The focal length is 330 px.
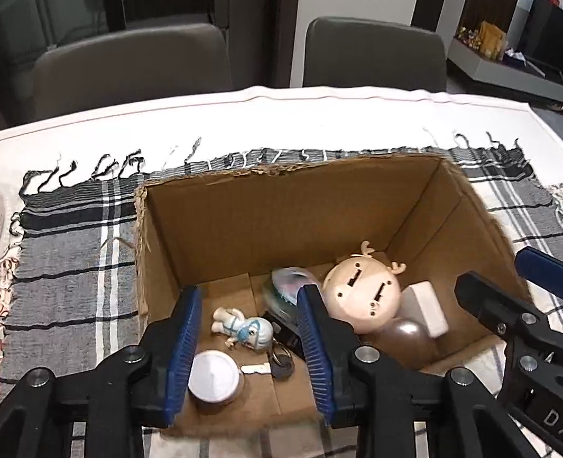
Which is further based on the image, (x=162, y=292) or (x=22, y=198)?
(x=22, y=198)

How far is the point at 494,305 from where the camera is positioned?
116mm

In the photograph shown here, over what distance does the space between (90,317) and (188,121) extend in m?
0.322

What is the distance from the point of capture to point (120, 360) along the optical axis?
0.243 ft

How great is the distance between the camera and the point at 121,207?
0.355m

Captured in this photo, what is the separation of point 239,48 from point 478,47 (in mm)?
1975

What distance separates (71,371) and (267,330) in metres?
0.191

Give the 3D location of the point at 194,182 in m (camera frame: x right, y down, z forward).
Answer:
(-0.053, -0.028, 0.193)

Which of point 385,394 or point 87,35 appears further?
point 87,35

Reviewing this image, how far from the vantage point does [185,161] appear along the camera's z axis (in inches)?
16.17

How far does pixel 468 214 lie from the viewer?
22.2cm

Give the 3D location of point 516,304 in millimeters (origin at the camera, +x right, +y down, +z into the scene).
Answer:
(98, 32, 106)

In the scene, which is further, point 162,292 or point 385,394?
point 162,292

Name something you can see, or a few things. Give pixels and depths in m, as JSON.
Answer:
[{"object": "counter", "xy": [306, 111], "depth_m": 0.506}, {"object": "small white-and-blue figurine", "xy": [248, 329], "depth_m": 0.253}]

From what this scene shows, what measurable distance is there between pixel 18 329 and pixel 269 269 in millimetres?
276

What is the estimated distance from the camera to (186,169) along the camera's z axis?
402mm

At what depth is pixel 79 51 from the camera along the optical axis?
419mm

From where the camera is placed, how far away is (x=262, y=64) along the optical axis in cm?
153.8
